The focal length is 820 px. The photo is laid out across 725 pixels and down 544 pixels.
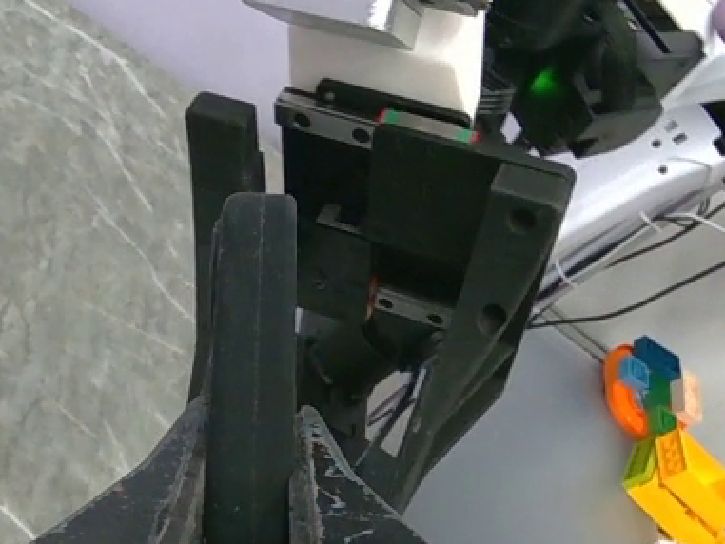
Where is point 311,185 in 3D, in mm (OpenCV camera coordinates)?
(-18, -29, 282)

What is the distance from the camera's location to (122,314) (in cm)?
55.9

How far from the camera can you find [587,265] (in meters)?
0.908

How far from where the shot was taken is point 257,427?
0.367 feet

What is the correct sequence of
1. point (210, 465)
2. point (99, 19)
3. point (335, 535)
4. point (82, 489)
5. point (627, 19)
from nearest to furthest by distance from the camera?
point (335, 535)
point (210, 465)
point (627, 19)
point (82, 489)
point (99, 19)

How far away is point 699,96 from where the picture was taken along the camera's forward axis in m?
0.444

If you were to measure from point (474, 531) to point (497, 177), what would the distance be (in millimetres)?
511

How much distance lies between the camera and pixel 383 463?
0.268 m

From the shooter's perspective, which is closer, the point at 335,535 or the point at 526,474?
the point at 335,535

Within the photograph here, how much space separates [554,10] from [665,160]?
27.7 centimetres

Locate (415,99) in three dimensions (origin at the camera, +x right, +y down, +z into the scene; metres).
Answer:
(0.015, -0.050, 0.247)

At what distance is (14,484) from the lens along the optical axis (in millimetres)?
431

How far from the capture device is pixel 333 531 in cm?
8.6

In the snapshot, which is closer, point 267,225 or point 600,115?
point 267,225

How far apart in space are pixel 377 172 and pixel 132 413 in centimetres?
32.3

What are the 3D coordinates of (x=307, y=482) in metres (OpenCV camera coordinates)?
(-0.007, 0.026, 0.101)

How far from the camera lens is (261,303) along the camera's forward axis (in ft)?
0.398

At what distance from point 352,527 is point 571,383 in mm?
926

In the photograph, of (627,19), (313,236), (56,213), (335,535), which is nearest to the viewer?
(335,535)

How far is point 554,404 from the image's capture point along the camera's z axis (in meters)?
0.915

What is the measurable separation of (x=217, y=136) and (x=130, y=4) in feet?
1.920

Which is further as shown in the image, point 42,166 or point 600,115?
point 42,166

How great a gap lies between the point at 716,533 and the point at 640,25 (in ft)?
2.351
